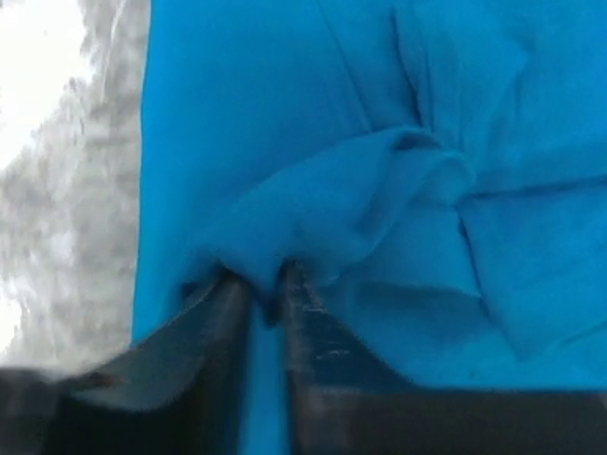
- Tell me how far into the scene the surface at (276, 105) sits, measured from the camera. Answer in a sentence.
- In camera coordinates, the surface at (276, 105) has a depth of 7.3 inches.
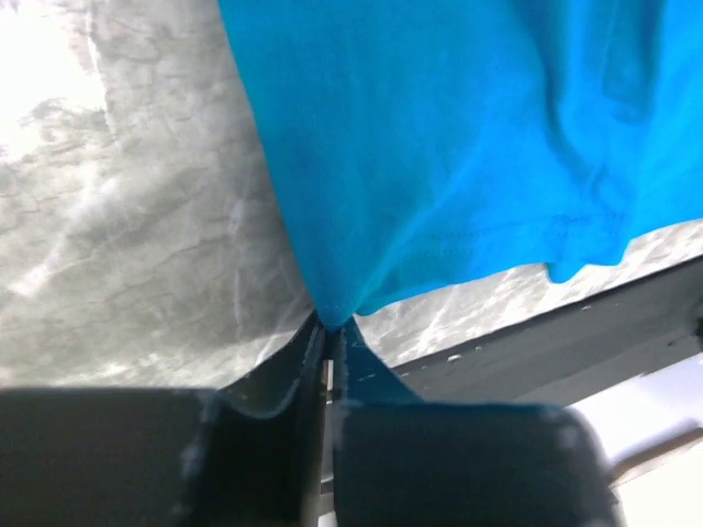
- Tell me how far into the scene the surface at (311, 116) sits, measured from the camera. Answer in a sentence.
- In camera coordinates, the surface at (311, 116) has a depth of 4.0 inches.
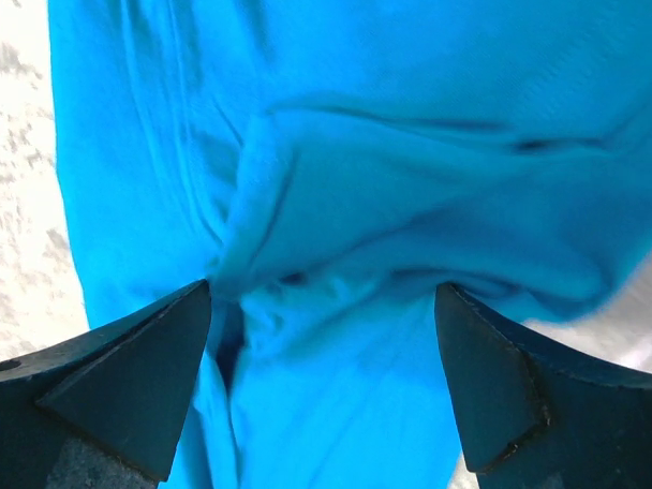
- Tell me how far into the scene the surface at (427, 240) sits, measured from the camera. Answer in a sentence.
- In camera coordinates, the surface at (427, 240) has a depth of 5.7 inches.
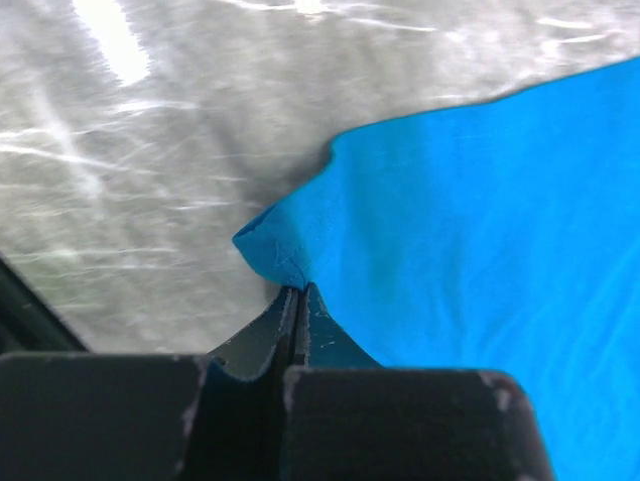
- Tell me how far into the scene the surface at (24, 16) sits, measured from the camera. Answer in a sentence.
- In camera coordinates, the surface at (24, 16) has a depth of 5.1 inches.
